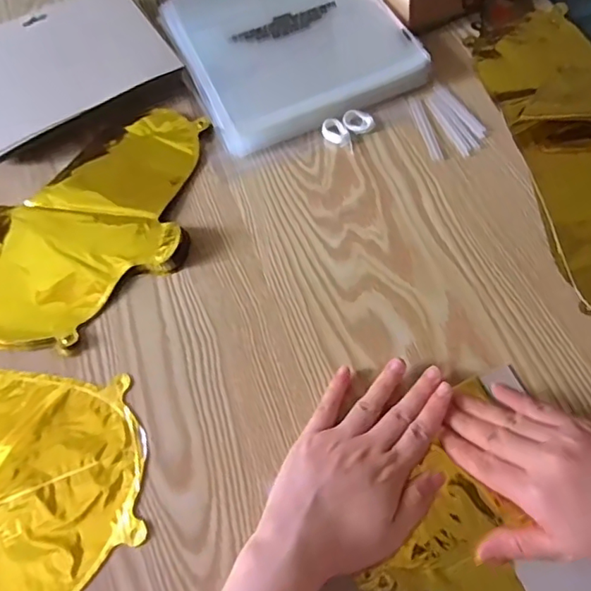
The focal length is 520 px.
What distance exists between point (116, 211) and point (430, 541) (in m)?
0.374

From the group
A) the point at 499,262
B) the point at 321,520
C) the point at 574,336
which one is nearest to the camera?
the point at 321,520

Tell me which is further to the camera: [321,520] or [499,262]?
[499,262]

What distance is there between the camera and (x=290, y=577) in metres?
0.290

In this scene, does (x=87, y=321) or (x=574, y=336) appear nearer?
(x=574, y=336)

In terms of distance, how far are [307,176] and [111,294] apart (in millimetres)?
197

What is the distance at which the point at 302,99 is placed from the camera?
0.513 m

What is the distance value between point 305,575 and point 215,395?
153 mm

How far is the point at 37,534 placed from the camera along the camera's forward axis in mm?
380

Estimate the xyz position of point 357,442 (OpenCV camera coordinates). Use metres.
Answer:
(0.042, 0.098, 0.349)

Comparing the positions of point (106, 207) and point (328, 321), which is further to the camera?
point (106, 207)

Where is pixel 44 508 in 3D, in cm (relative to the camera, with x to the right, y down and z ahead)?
(-16.9, 14.6, 39.0)

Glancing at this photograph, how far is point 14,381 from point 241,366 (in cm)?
17.8

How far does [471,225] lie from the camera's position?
0.437 metres

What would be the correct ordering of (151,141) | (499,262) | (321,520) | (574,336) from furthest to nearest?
1. (151,141)
2. (499,262)
3. (574,336)
4. (321,520)

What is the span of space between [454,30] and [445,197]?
0.228 m

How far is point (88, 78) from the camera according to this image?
58.6cm

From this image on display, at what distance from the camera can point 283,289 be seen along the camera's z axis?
0.438 meters

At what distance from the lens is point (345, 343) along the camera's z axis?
0.405 meters

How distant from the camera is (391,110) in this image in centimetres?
50.6

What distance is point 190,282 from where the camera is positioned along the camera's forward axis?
0.455 metres

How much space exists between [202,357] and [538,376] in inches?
10.06

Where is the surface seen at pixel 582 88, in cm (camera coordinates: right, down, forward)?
(27.1, -19.6, 45.9)
